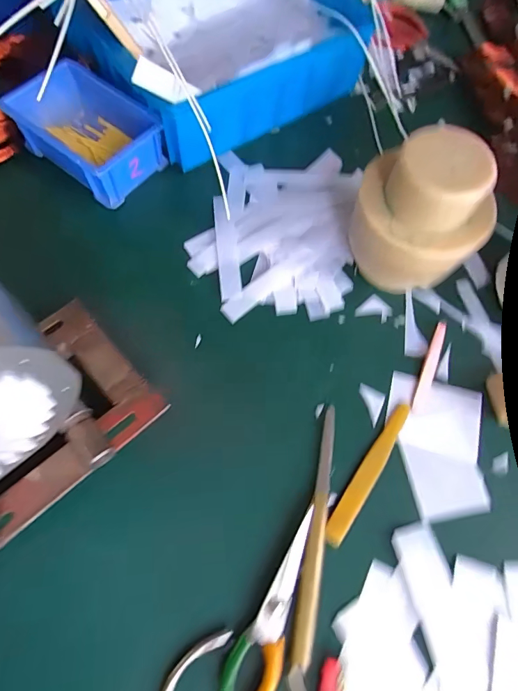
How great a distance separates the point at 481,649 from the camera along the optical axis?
29.2cm

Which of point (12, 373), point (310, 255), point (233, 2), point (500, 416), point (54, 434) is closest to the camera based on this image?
point (12, 373)

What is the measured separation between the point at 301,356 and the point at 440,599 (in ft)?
0.709

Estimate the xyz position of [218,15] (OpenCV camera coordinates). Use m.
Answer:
(-0.050, -0.404, 0.492)

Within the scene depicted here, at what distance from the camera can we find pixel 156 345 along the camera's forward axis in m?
0.375

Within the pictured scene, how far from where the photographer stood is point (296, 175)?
0.449m

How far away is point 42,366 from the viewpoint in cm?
22.5

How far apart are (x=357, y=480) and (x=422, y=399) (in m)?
0.096

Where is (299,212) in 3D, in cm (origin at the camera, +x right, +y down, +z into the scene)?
(4.4, -14.3, 43.1)

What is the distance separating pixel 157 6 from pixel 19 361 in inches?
19.28

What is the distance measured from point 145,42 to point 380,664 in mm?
658

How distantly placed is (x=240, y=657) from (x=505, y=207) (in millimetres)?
542

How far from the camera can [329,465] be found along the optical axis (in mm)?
333

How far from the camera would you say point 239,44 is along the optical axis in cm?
49.0

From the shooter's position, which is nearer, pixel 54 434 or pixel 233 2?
pixel 54 434

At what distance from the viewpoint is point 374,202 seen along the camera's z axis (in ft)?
1.100

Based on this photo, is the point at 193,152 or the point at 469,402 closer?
the point at 469,402

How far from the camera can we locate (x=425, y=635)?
0.292m

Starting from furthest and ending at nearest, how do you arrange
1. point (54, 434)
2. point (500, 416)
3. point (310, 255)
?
point (310, 255) > point (500, 416) > point (54, 434)

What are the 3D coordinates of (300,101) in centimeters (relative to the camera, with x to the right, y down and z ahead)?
(4.7, -27.9, 45.9)

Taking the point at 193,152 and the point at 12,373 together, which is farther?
the point at 193,152

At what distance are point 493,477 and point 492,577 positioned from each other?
0.075m

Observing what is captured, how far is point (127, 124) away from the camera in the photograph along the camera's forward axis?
1.472 ft
